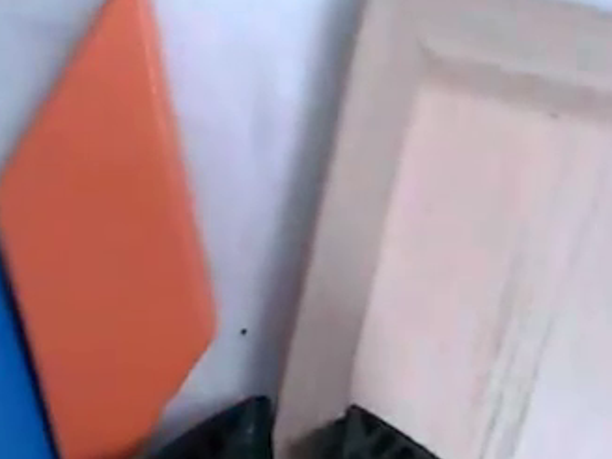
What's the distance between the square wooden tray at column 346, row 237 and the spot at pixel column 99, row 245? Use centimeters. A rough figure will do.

approximately 4 cm

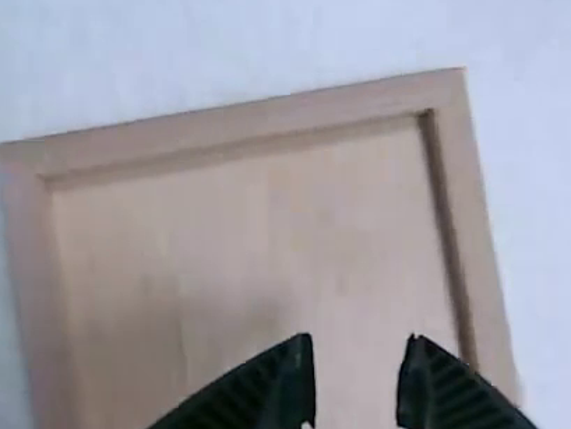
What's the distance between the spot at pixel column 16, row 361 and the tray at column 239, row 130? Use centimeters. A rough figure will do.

approximately 9 cm

